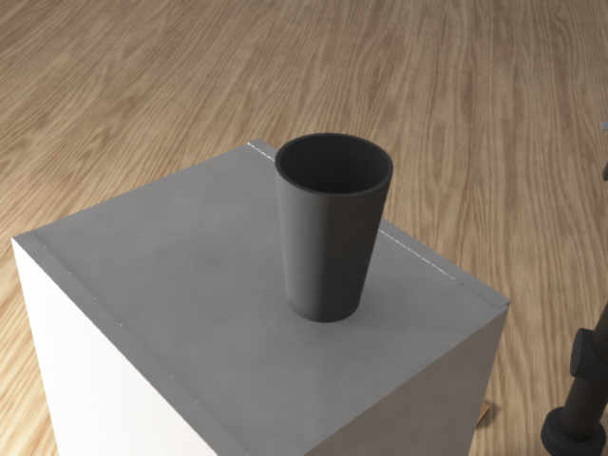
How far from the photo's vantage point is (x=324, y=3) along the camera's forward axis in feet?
8.244

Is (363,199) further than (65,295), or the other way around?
(65,295)

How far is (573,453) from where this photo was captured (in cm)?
112.1

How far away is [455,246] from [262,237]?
996mm

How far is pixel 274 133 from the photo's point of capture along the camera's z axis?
1850mm

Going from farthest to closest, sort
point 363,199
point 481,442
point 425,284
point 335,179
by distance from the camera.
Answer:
point 481,442
point 425,284
point 335,179
point 363,199

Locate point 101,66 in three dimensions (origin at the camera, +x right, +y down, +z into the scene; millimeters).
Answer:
(-534, -424, 2082)

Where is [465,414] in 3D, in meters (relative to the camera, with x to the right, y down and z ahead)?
(0.121, 0.140, 0.594)

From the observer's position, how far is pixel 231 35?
2.281 m

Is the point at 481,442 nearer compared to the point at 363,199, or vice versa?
the point at 363,199

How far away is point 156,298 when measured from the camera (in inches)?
21.21

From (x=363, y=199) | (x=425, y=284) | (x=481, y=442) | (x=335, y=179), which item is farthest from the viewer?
(x=481, y=442)

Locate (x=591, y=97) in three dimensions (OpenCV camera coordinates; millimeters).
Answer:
(754, -343, 2077)

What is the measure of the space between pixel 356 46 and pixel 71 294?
6.048 feet

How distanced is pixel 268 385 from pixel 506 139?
4.981 feet

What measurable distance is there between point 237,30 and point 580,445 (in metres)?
1.590

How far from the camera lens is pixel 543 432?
45.62 inches

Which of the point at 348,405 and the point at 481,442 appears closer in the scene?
the point at 348,405

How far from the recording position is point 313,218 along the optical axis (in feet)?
1.532

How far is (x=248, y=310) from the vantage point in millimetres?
534

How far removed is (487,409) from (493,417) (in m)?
0.016

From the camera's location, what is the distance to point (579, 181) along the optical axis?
1746mm

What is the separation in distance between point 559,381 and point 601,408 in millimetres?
180
